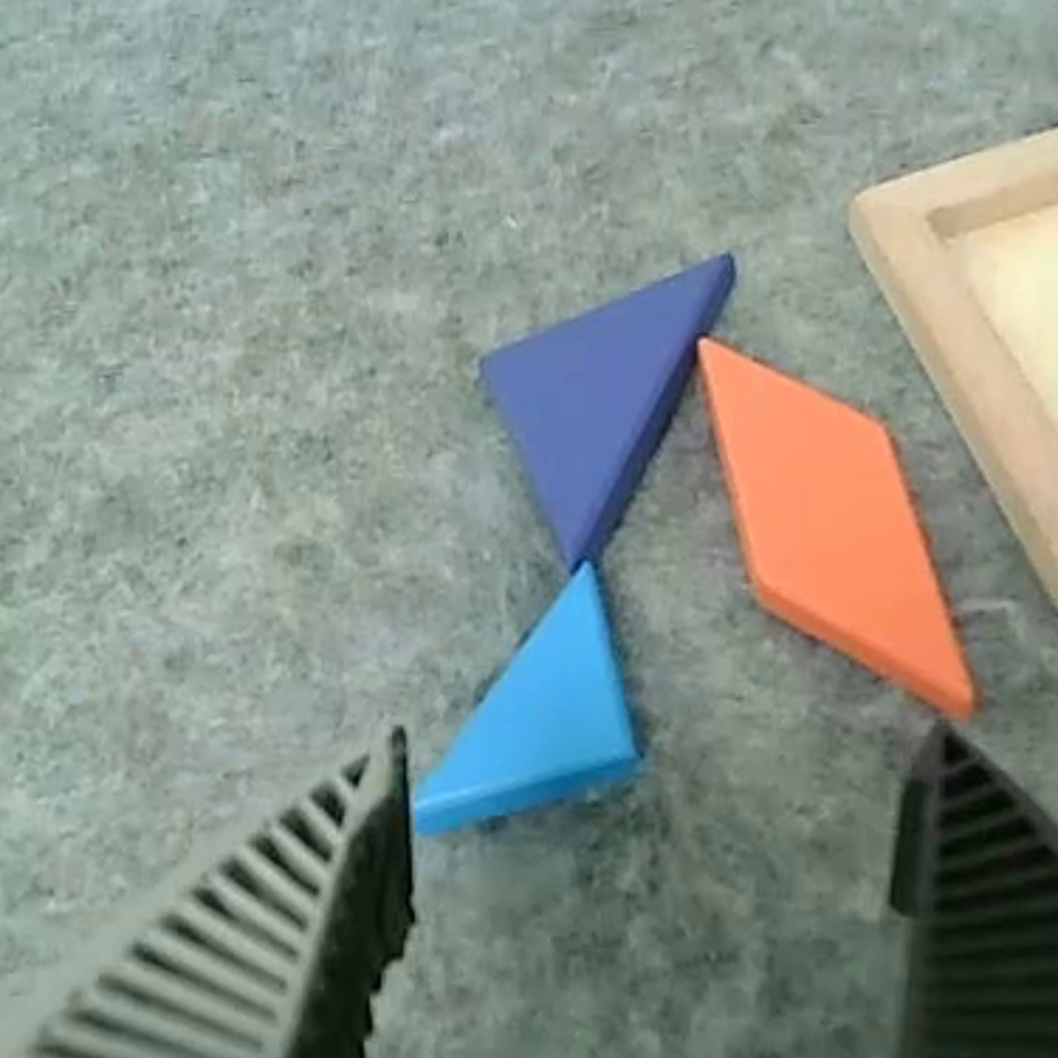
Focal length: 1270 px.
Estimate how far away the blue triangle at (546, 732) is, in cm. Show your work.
Actual size ~ 2.2 cm
Opposite edges: (490, 689), (611, 781)
Apparent size = sqrt((611 - 490)**2 + (781 - 689)**2) = 152 px
Distance from the camera = focal length * actual size / apparent size = 1270 * 2.2 / 152 = 18.4 cm
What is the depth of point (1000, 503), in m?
0.195
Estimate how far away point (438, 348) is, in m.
0.230
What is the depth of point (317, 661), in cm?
20.1
